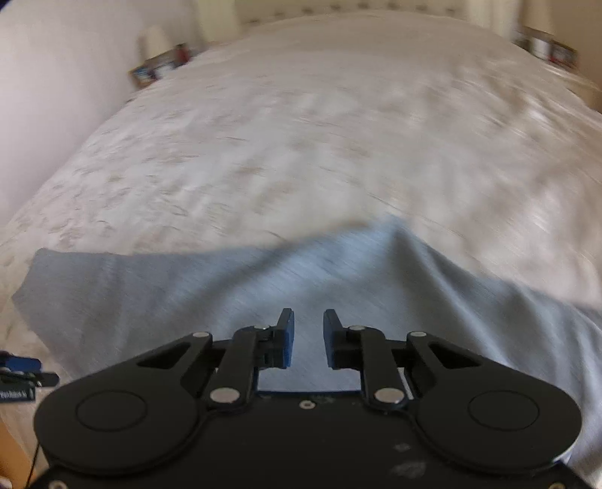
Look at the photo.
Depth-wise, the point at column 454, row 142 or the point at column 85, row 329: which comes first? The point at column 85, row 329 is closer.
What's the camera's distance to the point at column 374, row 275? Estimated at 21.3 cm.
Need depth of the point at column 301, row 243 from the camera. Roughly 24.7 cm from the viewpoint.
